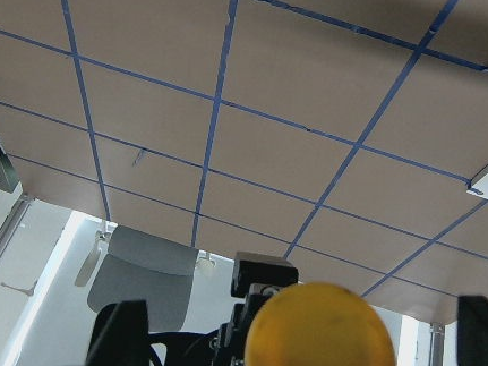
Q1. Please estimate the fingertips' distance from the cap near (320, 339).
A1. About 1 cm.

